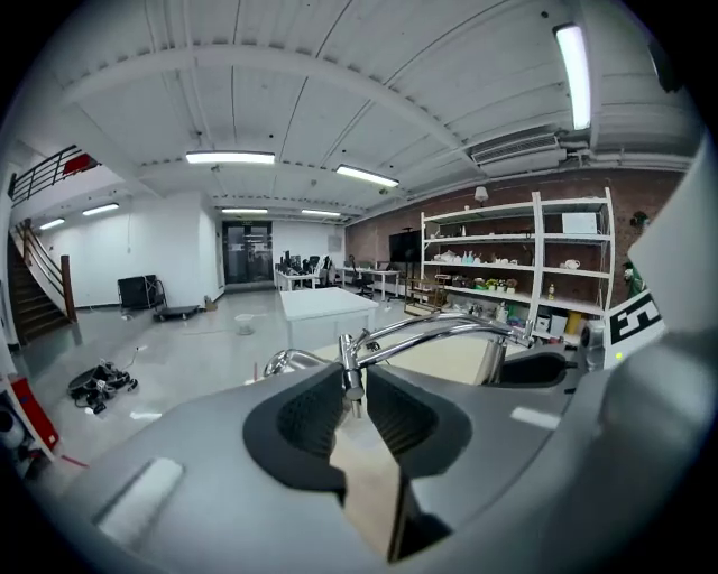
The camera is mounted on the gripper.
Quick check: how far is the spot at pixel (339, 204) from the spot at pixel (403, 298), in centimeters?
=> 365.8 centimeters
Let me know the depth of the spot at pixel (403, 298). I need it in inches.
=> 175.1 inches
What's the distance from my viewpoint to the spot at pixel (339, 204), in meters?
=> 5.326 meters
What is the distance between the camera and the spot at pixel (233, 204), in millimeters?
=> 3976 millimeters
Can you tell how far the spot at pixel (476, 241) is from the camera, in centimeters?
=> 255.7 centimeters
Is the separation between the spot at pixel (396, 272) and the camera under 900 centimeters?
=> Yep
